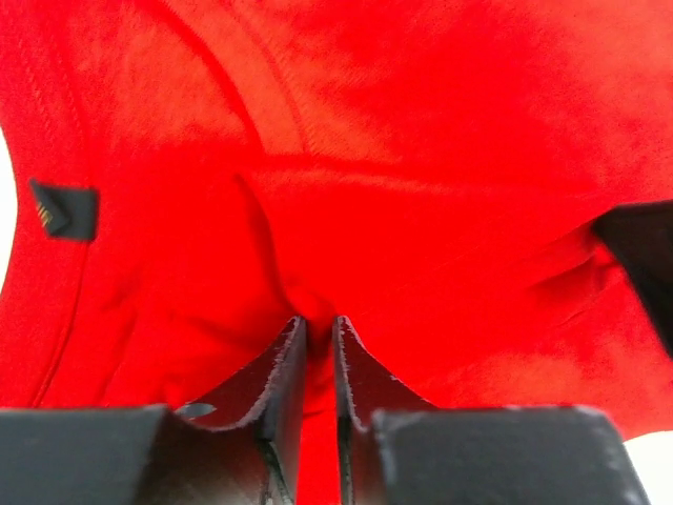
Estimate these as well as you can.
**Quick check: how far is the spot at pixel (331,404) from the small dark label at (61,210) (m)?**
0.120 metres

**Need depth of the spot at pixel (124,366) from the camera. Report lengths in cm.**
13.7 centimetres

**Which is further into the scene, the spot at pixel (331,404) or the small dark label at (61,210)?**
the spot at pixel (331,404)

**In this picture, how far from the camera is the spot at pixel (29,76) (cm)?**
11.6 centimetres

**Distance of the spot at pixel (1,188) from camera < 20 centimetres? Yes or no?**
yes

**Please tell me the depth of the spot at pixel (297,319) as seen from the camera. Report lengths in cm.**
13.9 centimetres

